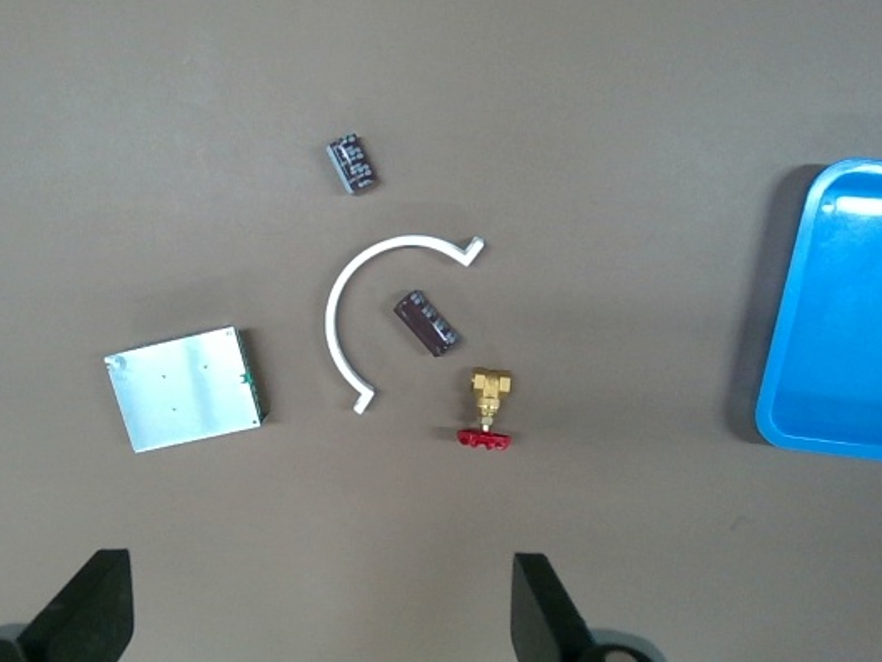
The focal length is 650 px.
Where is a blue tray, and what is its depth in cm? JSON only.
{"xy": [831, 337], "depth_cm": 60.4}
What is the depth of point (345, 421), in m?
0.647
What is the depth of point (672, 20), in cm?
56.2
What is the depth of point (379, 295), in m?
0.622
